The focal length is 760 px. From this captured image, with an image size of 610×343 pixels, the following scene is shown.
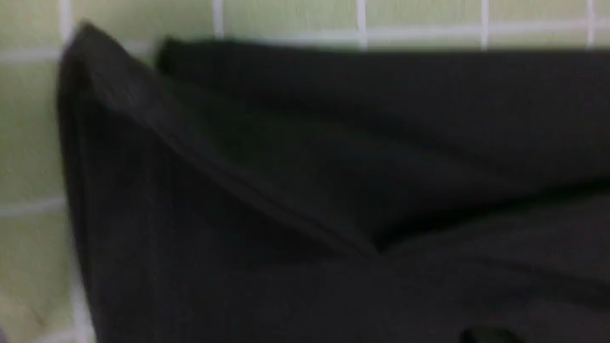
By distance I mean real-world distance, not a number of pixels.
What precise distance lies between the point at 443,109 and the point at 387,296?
64mm

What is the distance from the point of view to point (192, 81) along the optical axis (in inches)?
8.29

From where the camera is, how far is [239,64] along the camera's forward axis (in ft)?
0.71

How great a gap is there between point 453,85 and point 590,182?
0.238 ft

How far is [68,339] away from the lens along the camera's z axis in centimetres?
19.9

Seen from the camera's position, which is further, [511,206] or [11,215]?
[511,206]

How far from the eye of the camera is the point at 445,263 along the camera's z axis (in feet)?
0.83

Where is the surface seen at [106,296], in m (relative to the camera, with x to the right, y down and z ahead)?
(-0.054, 0.034, 0.204)

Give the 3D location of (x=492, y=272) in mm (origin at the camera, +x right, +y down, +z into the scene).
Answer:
(64, 34, 260)

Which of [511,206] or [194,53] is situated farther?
[511,206]

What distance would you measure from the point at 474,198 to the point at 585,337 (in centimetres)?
6.8

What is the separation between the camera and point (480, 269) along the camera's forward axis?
0.26m

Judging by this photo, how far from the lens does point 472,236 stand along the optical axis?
255mm

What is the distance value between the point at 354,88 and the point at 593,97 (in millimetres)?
99

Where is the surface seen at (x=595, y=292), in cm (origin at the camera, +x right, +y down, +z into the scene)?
(10.4, 4.4, 27.7)

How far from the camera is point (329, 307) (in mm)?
236

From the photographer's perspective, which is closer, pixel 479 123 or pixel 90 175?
pixel 90 175

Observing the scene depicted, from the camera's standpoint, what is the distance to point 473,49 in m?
0.25

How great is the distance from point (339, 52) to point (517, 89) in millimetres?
71

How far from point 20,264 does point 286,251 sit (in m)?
0.08

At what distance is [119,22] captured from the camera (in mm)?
196
